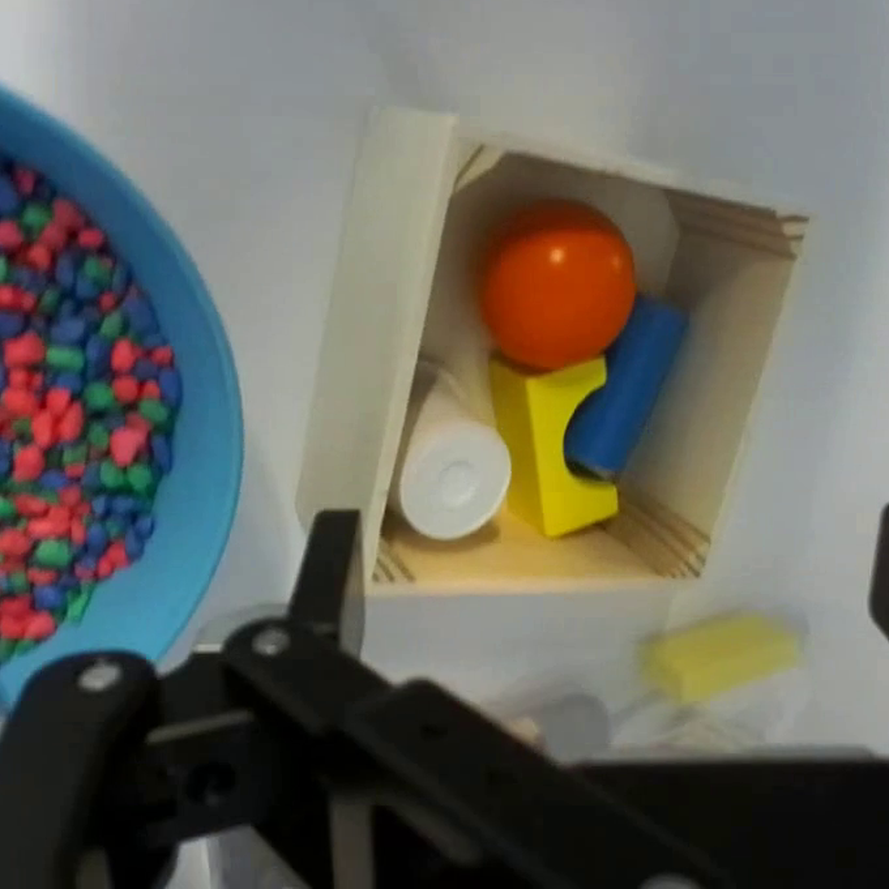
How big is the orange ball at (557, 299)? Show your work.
Real size ~ 5.2 cm
Opposite edges: (557, 201), (557, 368)
Apparent size = 368 - 201 = 167 px
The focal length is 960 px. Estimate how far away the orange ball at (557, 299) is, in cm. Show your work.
Depth = focal length * real size / apparent size = 960 * 5.2 / 167 = 29.9 cm
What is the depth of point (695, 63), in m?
0.33
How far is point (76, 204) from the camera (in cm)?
22.7
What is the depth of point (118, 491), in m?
0.26
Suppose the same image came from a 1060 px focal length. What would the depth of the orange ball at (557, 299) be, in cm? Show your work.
Depth = focal length * real size / apparent size = 1060 * 5.2 / 167 = 33.0 cm
